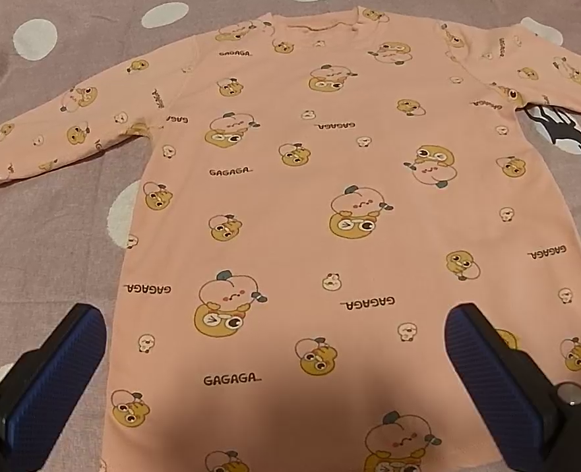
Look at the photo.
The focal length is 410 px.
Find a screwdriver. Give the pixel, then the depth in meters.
Not in view.
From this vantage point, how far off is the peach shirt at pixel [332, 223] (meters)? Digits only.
0.292
